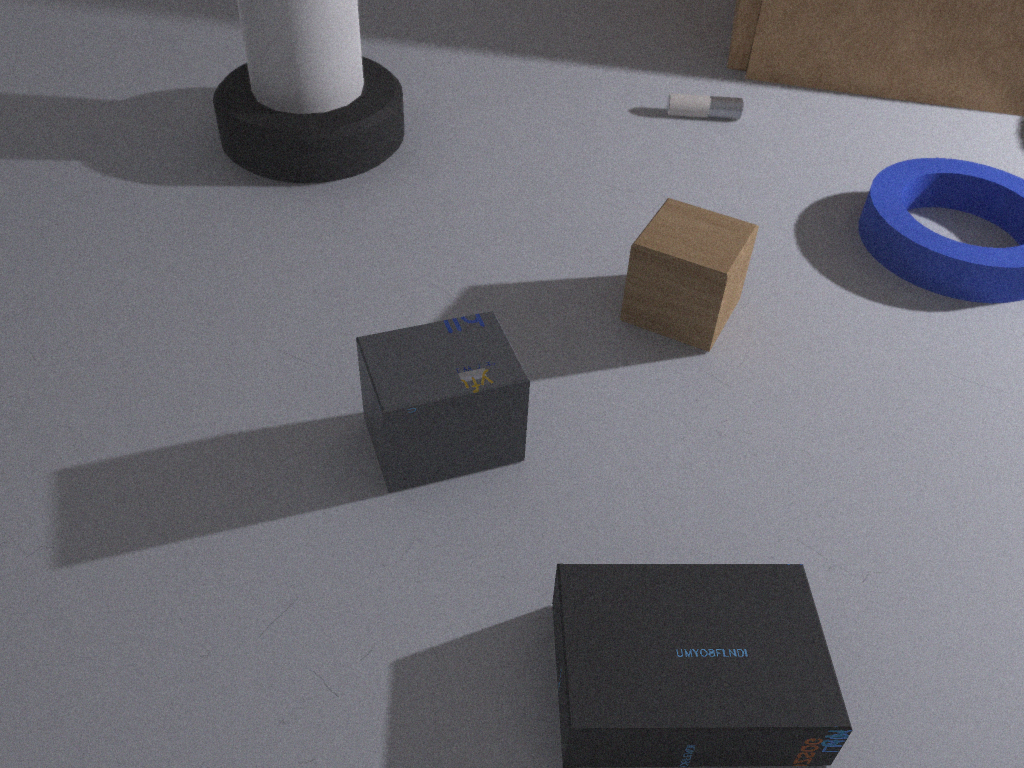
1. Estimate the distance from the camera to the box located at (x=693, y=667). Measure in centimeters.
It's about 31.2 centimeters away.
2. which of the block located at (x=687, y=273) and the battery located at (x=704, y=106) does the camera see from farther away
The battery, it's more distant.
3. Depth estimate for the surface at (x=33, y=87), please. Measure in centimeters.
Maybe 64.1 centimeters.
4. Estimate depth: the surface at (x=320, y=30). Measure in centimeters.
The depth is 52.7 centimeters.
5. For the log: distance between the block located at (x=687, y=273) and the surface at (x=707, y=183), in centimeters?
Looks like 16.2 centimeters.
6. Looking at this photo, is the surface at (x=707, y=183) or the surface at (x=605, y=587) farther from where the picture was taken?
That would be the surface at (x=707, y=183).
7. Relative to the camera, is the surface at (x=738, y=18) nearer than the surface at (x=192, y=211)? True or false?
false
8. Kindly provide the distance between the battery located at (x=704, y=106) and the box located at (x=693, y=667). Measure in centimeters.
I'd say 43.5 centimeters.
